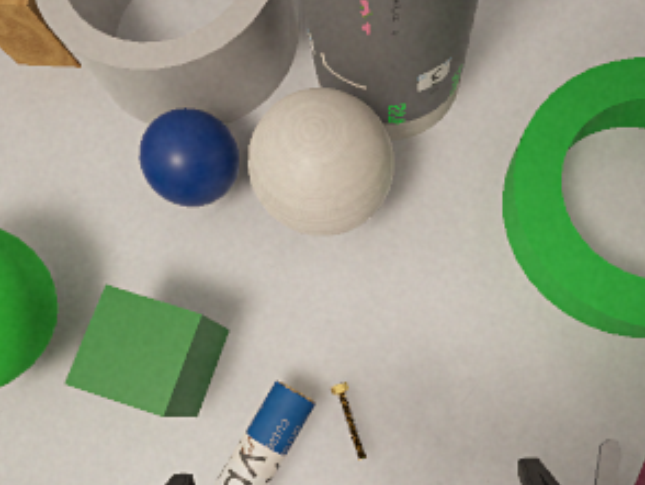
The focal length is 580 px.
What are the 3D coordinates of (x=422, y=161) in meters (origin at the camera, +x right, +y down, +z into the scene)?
(0.045, -0.035, 0.259)

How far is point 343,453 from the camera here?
0.741 ft

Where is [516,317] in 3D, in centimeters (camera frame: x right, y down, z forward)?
(8.1, 3.1, 23.4)

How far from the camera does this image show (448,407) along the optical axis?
22.7 cm

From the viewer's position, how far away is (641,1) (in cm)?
27.1

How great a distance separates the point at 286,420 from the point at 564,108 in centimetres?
16.6

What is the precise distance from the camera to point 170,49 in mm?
232

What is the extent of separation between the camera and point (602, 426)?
0.714 ft

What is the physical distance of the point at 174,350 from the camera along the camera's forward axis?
0.207 meters

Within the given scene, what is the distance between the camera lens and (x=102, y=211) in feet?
0.880

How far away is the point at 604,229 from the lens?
0.241 m

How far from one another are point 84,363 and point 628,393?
20.7 centimetres
